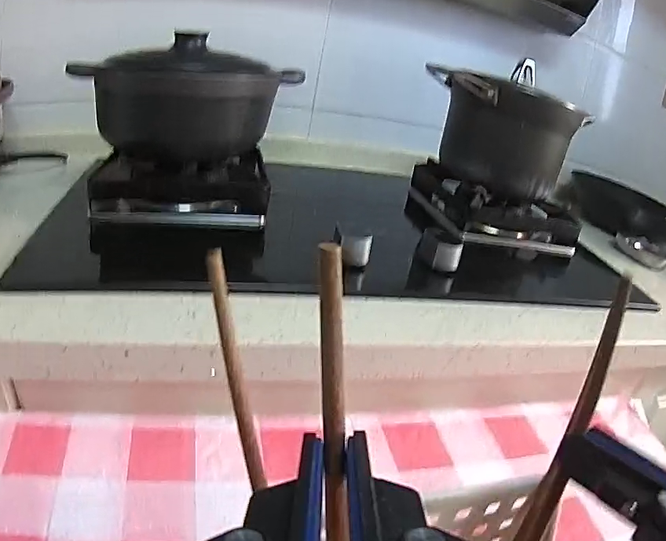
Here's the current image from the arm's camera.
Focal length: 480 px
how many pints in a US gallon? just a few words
8 US pints
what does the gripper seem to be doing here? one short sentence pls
It seems to be picking up or placing a wooden stick, possibly a chopstick.
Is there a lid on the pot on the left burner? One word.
Yes
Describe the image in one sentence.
A gripper's dark fingers are around a wooden stick above a checked cloth, with two more sticks nearby and a gas stove holding two dark pots behind.
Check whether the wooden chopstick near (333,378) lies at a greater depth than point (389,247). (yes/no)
no
